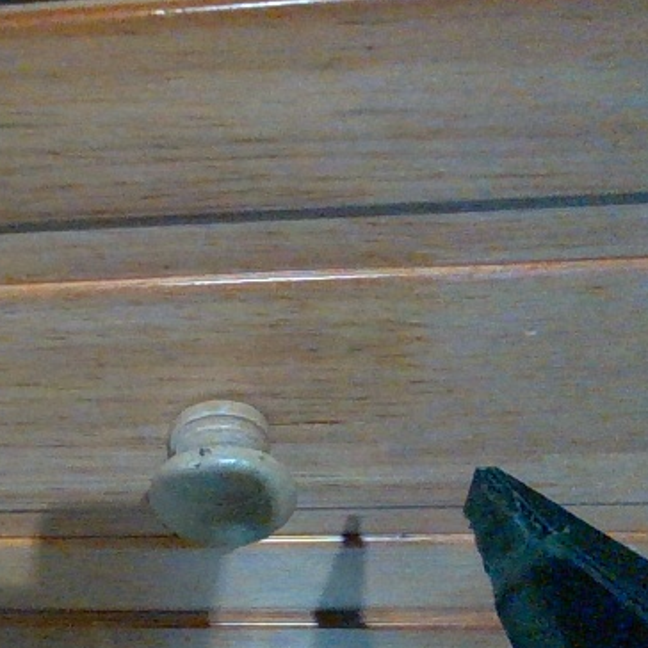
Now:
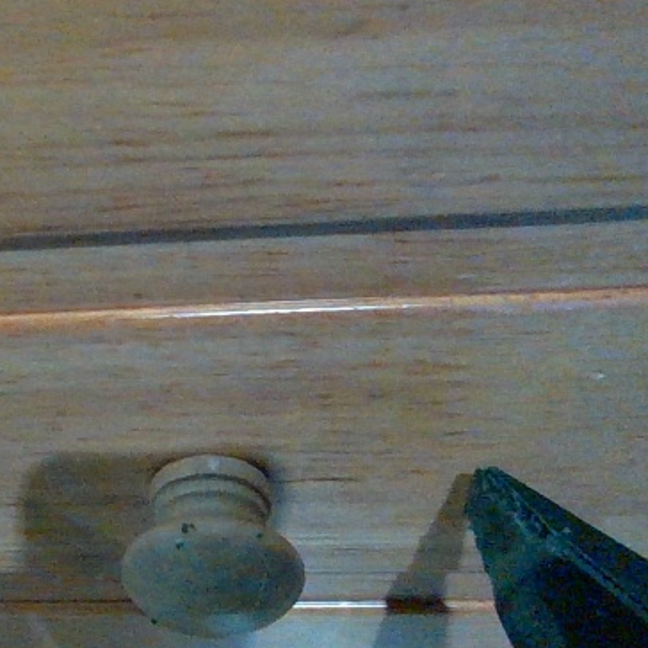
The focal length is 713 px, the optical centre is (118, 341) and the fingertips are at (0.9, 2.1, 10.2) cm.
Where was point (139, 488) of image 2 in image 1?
[163, 430]
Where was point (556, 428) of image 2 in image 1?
[499, 377]
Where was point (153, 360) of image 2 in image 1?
[178, 319]
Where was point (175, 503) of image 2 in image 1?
[193, 437]
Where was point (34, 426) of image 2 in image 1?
[78, 375]
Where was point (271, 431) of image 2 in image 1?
[271, 380]
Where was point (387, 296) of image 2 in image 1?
[361, 268]
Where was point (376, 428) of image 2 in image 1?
[355, 377]
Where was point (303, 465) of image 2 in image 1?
[296, 409]
